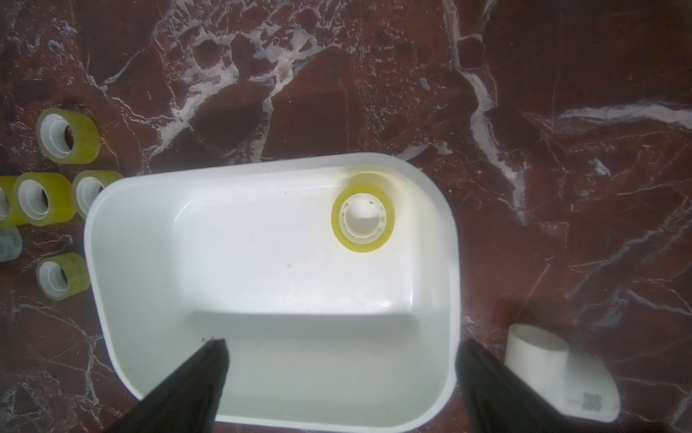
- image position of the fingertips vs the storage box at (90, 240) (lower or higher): lower
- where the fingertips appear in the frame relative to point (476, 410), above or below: above
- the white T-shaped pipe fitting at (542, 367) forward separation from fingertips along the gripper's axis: 4 centimeters
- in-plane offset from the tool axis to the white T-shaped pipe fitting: 14 centimeters right; 7 centimeters down
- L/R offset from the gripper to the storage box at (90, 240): 18 centimeters left
